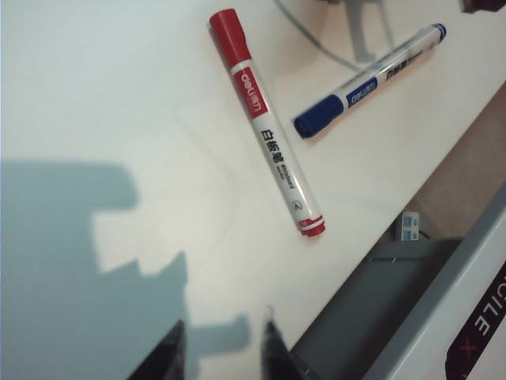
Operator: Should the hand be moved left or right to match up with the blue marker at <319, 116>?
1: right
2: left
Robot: 1
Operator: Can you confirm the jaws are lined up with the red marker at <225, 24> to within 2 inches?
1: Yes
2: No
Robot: 2
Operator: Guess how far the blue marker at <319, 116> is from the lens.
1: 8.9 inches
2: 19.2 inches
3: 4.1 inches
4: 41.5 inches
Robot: 1
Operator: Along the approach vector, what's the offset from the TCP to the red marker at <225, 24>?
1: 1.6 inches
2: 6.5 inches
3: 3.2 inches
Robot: 2
